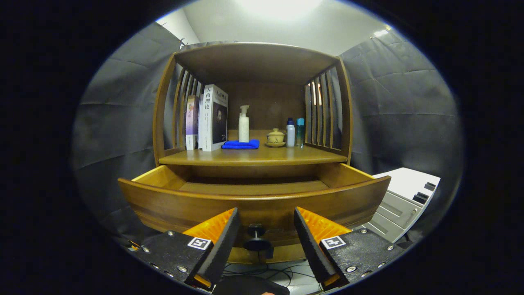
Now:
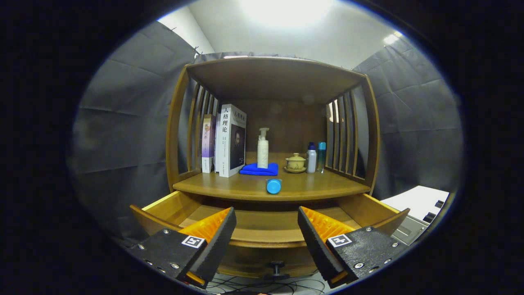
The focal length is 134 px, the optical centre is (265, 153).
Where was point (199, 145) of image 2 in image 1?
[183, 124]
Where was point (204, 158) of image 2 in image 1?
[188, 135]
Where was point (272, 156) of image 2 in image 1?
[253, 133]
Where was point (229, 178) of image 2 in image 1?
[211, 152]
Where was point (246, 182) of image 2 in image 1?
[228, 155]
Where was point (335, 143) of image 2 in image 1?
[313, 119]
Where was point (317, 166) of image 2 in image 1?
[297, 140]
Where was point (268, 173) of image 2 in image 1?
[249, 146]
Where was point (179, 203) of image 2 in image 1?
[165, 178]
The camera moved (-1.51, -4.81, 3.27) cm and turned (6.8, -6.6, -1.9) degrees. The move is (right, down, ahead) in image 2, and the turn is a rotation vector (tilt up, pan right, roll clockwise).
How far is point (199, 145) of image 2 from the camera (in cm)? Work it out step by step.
In image 1: (183, 124)
Lens distortion: too large to triangulate
Depth by eye ≈ 43.3 cm
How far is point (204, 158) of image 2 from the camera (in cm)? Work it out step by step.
In image 1: (188, 135)
Lens distortion: too large to triangulate
Depth by eye ≈ 44.8 cm
